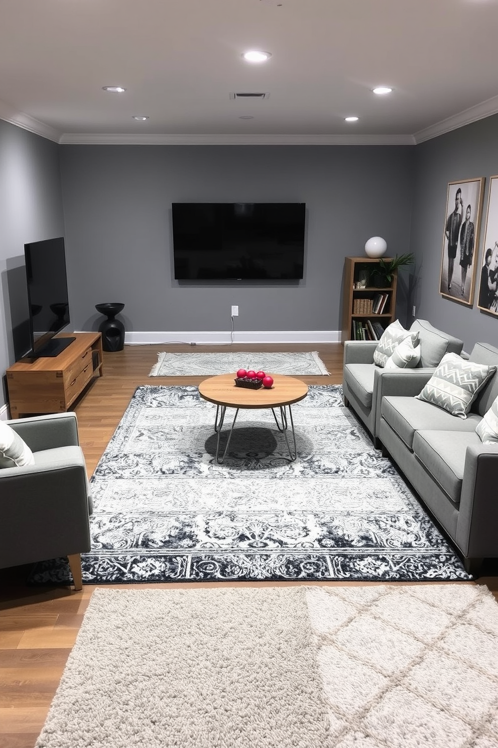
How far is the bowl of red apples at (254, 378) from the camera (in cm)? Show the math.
Edges: (235, 378), (273, 383)
Actual size ≈ 26.6 cm
Size in pixels = √((273 - 235)² + (383 - 378)²) = 38 px
Focal length ≈ 600 px
Distance from the camera = focal length · actual size / size in pixels = 600 · 26.6 / 38 = 420.0 cm
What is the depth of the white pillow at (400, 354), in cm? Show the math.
Edges: (414, 334), (391, 369)
Actual size ≈ 30.3 cm
Size in pixels = √((414 - 391)² + (369 - 334)²) = 42 px
Distance from the camera = focal length · actual size / size in pixels = 600 · 30.3 / 42 = 432.9 cm
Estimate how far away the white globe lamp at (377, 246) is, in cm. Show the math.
Edges: (364, 247), (387, 247)
Actual size ≈ 26.4 cm
Size in pixels = 387 - 364 = 23 px
Distance from the camera = focal length · actual size / size in pixels = 600 · 26.4 / 23 = 688.7 cm
